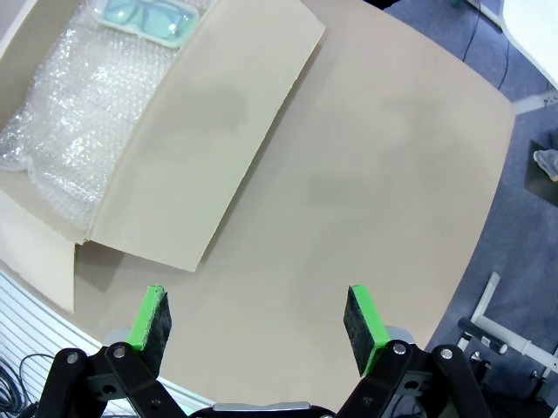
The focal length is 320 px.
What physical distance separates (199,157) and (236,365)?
26.7cm

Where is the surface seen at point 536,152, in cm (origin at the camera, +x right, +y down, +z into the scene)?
(142.1, -34.5, 130.4)

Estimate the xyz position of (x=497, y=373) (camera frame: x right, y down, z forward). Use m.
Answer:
(1.273, 0.924, 1.360)

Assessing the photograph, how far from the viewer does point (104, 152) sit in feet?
1.145

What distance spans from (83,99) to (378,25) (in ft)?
1.370

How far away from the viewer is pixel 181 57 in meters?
0.266

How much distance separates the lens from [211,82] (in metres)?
0.291

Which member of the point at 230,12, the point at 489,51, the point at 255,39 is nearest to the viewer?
the point at 230,12

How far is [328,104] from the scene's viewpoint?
0.372 metres

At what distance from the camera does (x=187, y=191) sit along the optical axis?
0.314 metres

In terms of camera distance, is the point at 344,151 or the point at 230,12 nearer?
the point at 230,12

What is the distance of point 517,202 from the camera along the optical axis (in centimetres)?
133.5

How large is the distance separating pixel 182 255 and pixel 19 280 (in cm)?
29.4

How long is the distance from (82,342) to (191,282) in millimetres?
206

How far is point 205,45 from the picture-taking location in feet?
0.899

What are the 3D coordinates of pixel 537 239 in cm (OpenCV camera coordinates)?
(145.7, 14.0, 135.3)

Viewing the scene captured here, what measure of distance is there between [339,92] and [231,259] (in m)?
0.247

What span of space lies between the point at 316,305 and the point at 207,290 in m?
0.137

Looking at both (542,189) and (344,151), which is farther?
(542,189)

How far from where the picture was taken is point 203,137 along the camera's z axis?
305mm

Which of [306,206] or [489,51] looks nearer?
[306,206]

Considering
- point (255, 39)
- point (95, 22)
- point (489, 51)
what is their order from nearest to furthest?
point (255, 39), point (95, 22), point (489, 51)

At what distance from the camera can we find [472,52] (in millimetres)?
1298
